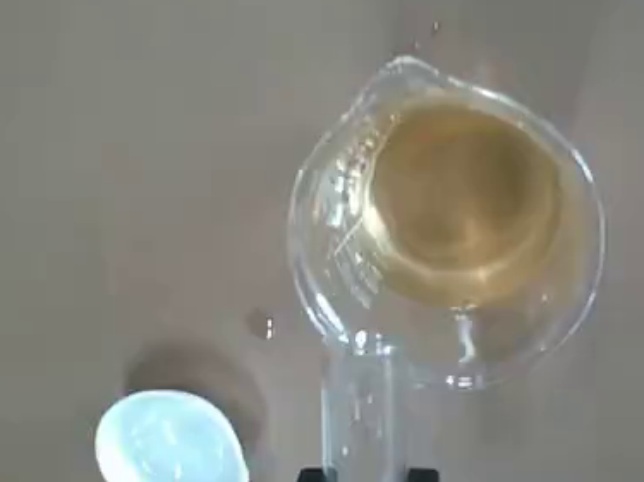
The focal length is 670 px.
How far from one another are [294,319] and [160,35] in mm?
121

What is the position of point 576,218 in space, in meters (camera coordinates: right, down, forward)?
(0.094, -0.008, 0.238)

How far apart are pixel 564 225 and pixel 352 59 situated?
98mm

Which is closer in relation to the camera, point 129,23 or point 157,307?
point 129,23

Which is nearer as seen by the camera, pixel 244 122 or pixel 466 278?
pixel 466 278

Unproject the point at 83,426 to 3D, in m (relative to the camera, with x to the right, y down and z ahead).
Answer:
(-0.112, 0.088, 0.325)

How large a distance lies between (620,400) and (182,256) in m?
0.193

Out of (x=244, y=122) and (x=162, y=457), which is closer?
(x=244, y=122)

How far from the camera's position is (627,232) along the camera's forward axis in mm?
242

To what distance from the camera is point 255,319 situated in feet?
0.944

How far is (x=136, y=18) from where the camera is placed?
0.861 feet

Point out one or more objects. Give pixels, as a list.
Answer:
- glass test tube [361,419]

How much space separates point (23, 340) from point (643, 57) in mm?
285

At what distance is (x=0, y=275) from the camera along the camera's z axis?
30.9 centimetres

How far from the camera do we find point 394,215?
24.5 centimetres

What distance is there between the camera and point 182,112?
10.57 inches

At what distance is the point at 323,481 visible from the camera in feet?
0.463

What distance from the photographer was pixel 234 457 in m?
0.284
